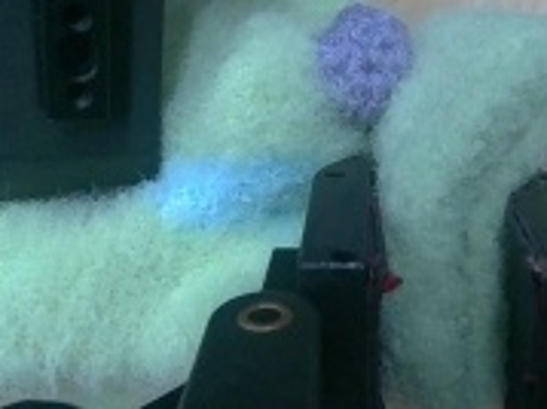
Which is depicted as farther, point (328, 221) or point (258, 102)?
point (258, 102)

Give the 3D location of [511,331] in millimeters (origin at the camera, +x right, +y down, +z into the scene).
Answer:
(30, 16, 80)

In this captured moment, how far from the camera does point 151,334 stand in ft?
0.311

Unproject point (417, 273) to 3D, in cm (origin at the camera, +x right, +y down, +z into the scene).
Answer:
(1.8, 0.9, 8.3)

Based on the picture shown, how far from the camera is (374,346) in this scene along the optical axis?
7.4 centimetres

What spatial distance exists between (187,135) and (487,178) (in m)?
0.045

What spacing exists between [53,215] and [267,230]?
0.032m

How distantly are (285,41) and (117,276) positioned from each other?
0.143 feet

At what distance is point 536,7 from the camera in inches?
9.81

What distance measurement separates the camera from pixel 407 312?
83 millimetres

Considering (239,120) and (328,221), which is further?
(239,120)

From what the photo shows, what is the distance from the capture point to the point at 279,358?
0.063 metres

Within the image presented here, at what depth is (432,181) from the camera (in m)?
0.084

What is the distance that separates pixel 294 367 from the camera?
6.1 cm

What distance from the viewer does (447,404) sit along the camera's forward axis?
8.3cm

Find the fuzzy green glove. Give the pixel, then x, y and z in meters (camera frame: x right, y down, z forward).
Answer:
(99,224), at (-0.025, 0.003, 0.101)

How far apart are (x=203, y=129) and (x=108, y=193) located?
0.055 feet
